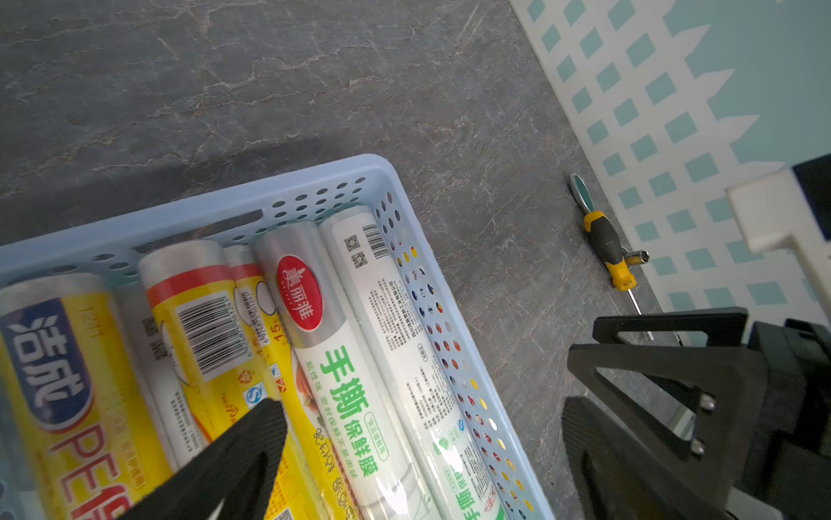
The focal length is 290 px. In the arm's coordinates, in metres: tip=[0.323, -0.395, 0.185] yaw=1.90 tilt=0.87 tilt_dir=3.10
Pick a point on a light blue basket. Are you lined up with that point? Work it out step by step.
Light blue basket: pixel (307, 193)
Where the gripper would land if it went straight down: (350, 386)
Offset right in the image ≈ -0.042 m
Offset up in the image ≈ 0.114 m
Image right, in the arm's axes = (cos(yaw), sin(yaw)) = (cos(1.90), sin(1.90)) = (-0.323, 0.946)
Image up, in the arm's axes = (-sin(yaw), cos(yaw)) = (-0.946, -0.323)
Move = offset right * image right + offset up * image up = -0.042 * (-0.323, 0.946) + 0.114 * (-0.946, -0.323) = (-0.094, -0.077) m
Goal = tip + move = (0.323, -0.395) + (-0.094, -0.077) = (0.229, -0.472) m
Distance to move = sqrt((-0.094)^2 + (-0.077)^2) = 0.122 m
Lined up (within 0.02 m)? 0.122 >= 0.02, so no
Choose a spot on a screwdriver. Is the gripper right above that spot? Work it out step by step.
Screwdriver: pixel (604, 241)
Where the gripper would land if it went straight down: (350, 386)
Offset right in the image ≈ 0.334 m
Offset up in the image ≈ 0.155 m
Image right, in the arm's axes = (cos(yaw), sin(yaw)) = (cos(1.90), sin(1.90)) = (-0.323, 0.946)
Image up, in the arm's axes = (-sin(yaw), cos(yaw)) = (-0.946, -0.323)
Move = offset right * image right + offset up * image up = 0.334 * (-0.323, 0.946) + 0.155 * (-0.946, -0.323) = (-0.255, 0.266) m
Goal = tip + move = (0.323, -0.395) + (-0.255, 0.266) = (0.068, -0.129) m
Distance to move = sqrt((-0.255)^2 + 0.266^2) = 0.368 m
Lined up (within 0.02 m)? 0.368 >= 0.02, so no
